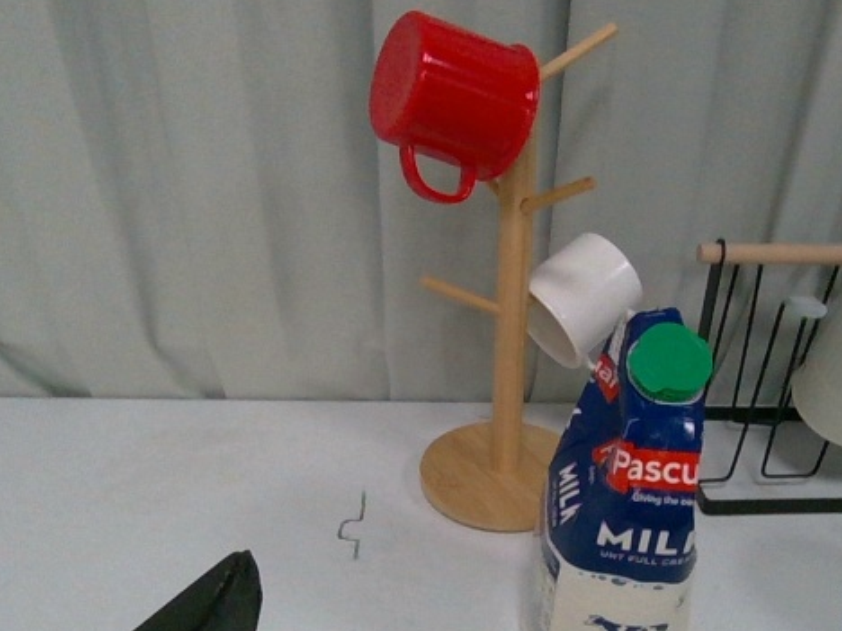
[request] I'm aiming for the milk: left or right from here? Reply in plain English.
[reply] Relative to the gripper, the milk is on the right.
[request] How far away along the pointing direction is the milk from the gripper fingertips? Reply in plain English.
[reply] For the fingertips to be even with the milk, the arm must advance 14.7 centimeters.
